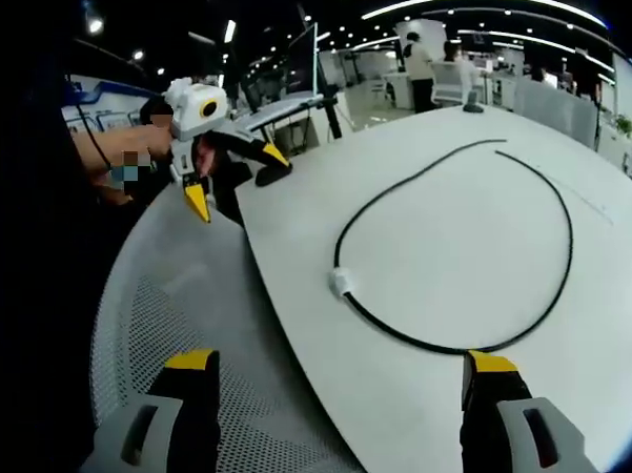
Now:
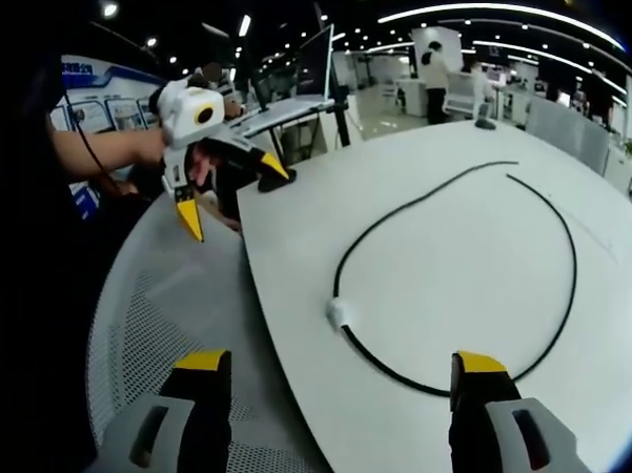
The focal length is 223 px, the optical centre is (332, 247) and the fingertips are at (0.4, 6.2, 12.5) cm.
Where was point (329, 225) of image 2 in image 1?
[327, 207]
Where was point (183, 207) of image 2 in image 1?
[191, 191]
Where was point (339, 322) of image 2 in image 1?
[341, 290]
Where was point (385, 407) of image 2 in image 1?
[393, 369]
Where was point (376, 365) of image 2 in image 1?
[381, 327]
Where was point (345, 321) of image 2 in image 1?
[347, 288]
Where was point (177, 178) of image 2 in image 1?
[184, 166]
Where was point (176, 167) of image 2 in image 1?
[183, 156]
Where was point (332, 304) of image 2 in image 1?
[334, 273]
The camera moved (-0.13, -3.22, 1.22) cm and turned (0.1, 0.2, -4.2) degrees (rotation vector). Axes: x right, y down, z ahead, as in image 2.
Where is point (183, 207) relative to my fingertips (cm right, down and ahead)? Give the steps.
Match in image 1: (191, 191)
Lens distortion: too large to triangulate
Depth ~ 20.7 cm
Right of the camera ~ -16.8 cm
Down from the camera ~ -4.5 cm
From the fingertips = (right, down, depth) - fingertips = (-16.8, -4.5, 20.7) - (0.4, 6.2, 12.5) = (-17.2, -10.7, 8.2) cm
Between the fingers? no
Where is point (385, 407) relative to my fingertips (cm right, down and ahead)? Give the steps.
Match in image 1: (393, 369)
Lens distortion: too large to triangulate
Depth ~ 16.0 cm
Right of the camera ~ 4.8 cm
Down from the camera ~ 14.5 cm
From the fingertips = (right, down, depth) - fingertips = (4.8, 14.5, 16.0) - (0.4, 6.2, 12.5) = (4.4, 8.3, 3.5) cm
Between the fingers? no
